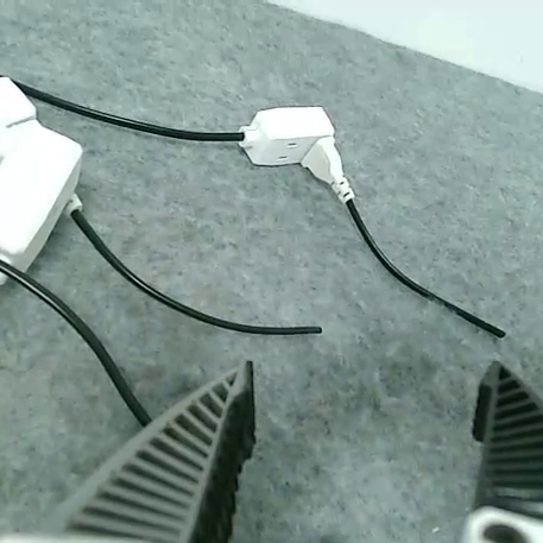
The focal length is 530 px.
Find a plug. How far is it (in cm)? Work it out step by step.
Pixel: (281, 136)
Edge pixels: (284, 109), (288, 164)
Size in the image = √((288 - 284)² + (164 - 109)²) = 55 px
True size ≈ 3.2 cm
Depth = focal length · true size / size in the image = 530 · 3.2 / 55 = 30.8 cm
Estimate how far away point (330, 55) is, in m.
0.424
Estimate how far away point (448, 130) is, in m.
0.448
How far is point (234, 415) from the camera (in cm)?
10.3
